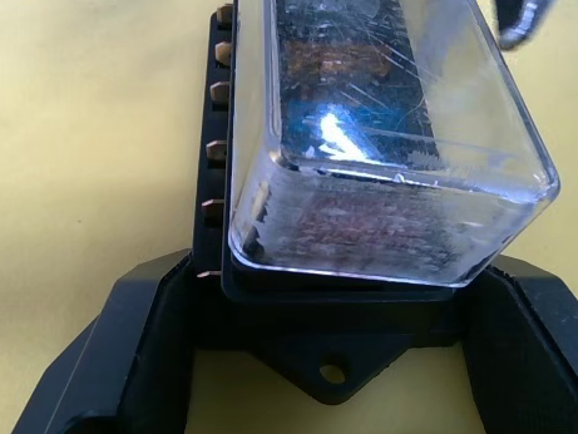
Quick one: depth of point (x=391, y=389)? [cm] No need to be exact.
9 cm

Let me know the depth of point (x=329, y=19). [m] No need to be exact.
0.08 m

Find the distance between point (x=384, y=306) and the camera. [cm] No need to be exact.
8 cm

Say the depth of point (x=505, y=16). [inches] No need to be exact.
3 in

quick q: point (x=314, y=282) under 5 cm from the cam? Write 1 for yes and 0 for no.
0

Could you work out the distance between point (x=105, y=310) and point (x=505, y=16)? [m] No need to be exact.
0.07 m

